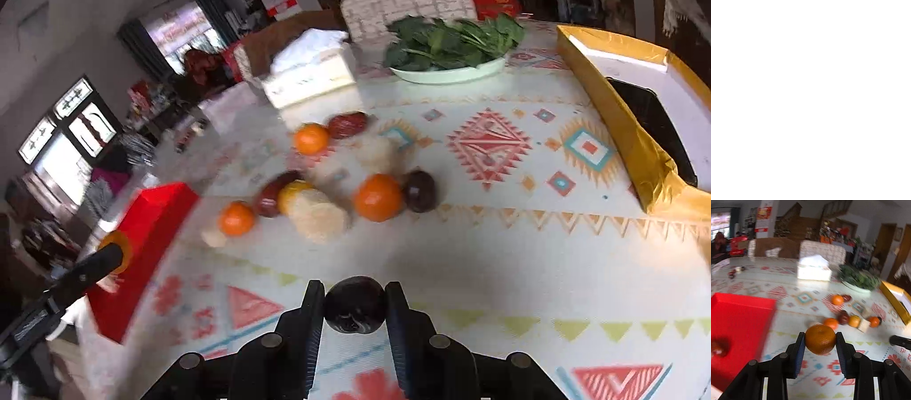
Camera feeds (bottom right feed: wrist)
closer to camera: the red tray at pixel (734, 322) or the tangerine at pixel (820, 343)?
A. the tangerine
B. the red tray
A
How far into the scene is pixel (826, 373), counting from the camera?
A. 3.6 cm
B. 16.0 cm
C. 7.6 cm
B
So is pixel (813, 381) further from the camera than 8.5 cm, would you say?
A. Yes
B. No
A
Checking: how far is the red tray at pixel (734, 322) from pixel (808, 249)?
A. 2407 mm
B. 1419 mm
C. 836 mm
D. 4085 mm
C
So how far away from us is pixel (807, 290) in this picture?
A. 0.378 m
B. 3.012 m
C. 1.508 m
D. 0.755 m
A
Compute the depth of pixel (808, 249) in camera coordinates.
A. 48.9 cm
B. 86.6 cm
B
